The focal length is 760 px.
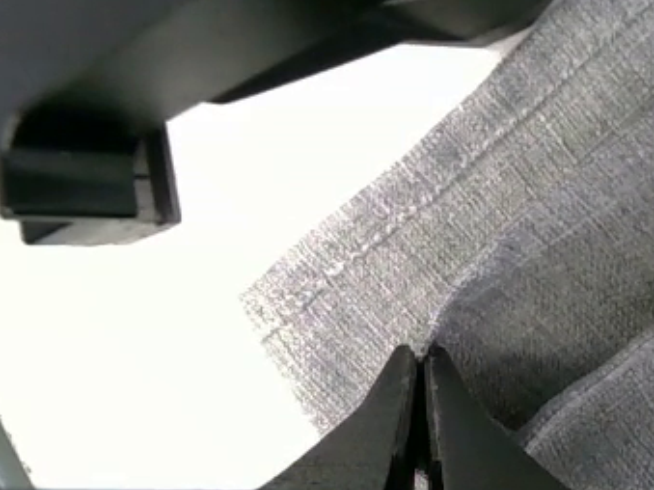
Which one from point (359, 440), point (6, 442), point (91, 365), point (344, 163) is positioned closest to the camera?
point (359, 440)

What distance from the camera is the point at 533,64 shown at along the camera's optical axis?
136 millimetres

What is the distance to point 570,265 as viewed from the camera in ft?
0.441

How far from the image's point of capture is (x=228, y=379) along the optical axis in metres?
0.186

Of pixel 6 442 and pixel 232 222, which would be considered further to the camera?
pixel 6 442

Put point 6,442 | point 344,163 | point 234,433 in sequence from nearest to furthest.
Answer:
point 344,163, point 234,433, point 6,442

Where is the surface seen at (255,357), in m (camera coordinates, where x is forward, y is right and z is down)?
(0.181, -0.016, 0.027)

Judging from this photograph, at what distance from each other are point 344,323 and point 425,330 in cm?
1.9

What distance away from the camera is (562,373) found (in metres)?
0.139

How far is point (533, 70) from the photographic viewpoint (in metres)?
0.136

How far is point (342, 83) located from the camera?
0.519 ft

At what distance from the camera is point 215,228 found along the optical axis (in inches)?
7.14

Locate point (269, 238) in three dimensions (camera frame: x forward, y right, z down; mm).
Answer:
(174, -12, -1)

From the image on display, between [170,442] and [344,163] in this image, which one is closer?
[344,163]

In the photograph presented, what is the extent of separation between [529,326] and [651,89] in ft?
0.158

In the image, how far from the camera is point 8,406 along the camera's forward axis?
23.1 centimetres

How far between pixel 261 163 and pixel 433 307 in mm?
51

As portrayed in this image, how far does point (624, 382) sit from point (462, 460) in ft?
0.187

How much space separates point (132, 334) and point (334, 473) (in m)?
0.126

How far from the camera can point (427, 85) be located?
0.148 metres

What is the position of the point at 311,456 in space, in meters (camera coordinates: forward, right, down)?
(0.091, -0.002, 0.025)

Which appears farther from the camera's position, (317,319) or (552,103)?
(317,319)

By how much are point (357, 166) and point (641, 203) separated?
0.059m
